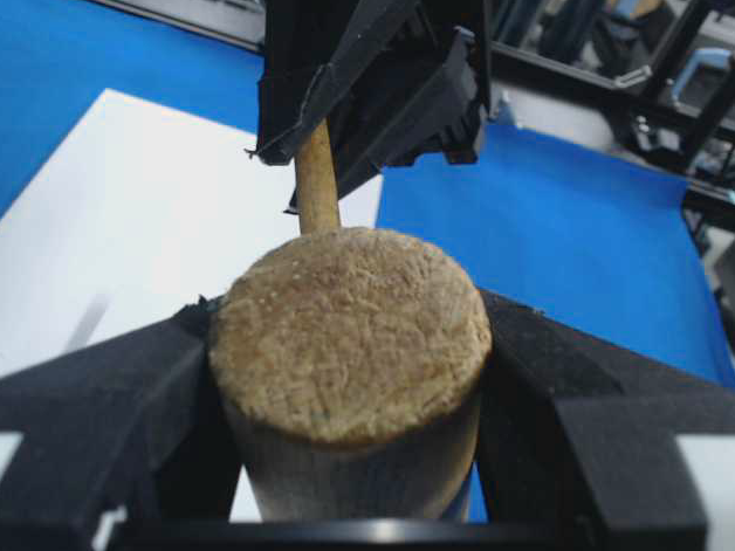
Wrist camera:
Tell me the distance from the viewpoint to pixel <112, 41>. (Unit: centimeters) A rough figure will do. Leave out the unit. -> 61
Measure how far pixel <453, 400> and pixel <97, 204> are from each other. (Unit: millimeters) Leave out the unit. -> 410
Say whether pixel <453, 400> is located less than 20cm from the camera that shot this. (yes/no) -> yes
